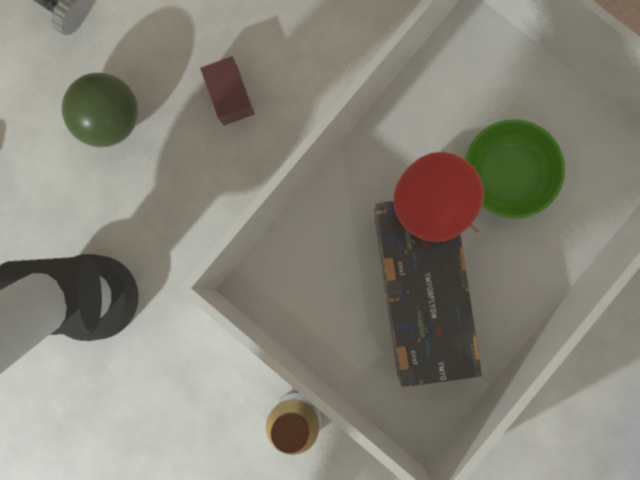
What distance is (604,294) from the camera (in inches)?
24.16

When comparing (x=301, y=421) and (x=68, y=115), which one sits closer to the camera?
(x=301, y=421)

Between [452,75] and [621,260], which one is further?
[452,75]

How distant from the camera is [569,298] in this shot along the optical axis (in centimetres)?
70.3

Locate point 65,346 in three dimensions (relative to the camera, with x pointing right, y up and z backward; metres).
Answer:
(-0.235, -0.098, -0.744)

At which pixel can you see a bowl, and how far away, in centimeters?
(517, 167), 73.5 centimeters

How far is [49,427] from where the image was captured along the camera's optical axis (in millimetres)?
739

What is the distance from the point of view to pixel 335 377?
2.396 ft

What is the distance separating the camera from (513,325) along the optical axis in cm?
72.8

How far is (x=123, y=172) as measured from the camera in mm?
755

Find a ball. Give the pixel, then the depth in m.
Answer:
(99, 109), 0.694 m

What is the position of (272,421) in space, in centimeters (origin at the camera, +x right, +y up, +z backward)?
(-3.8, -14.7, -65.1)

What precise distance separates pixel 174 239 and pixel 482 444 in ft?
1.09

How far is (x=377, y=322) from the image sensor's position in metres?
0.73

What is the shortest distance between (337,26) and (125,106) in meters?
0.21

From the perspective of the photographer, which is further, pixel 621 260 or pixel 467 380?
pixel 467 380

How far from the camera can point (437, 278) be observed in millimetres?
674

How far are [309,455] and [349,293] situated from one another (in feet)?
0.49

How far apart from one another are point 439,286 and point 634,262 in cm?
15.3
